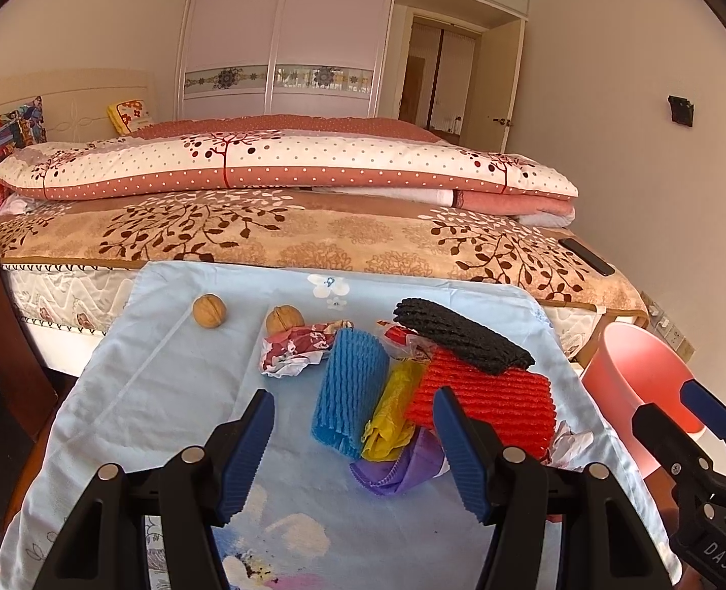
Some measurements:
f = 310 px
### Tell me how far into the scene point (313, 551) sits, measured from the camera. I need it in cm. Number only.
13.3

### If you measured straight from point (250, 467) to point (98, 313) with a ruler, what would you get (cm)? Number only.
61.3

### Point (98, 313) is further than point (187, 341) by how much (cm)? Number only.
19.0

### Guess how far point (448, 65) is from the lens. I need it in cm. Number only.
273.5

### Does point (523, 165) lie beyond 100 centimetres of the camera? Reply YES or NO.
NO

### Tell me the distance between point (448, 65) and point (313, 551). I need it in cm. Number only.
391.4

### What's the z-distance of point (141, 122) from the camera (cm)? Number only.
128.9

